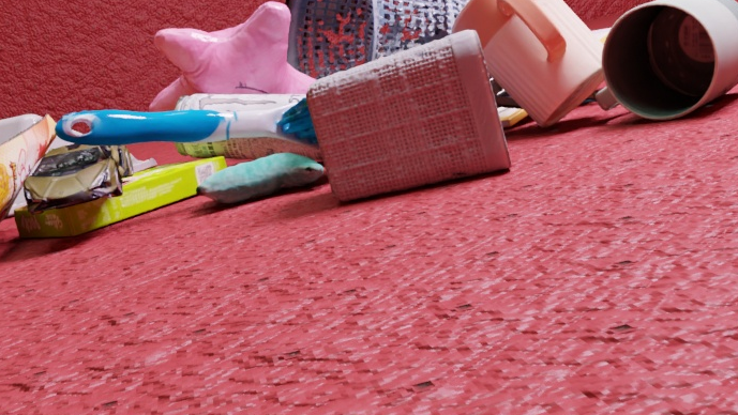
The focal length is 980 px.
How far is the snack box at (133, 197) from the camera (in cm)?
81.4
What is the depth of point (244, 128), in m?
0.834
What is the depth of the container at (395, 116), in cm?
64.6
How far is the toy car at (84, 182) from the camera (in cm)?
74.9
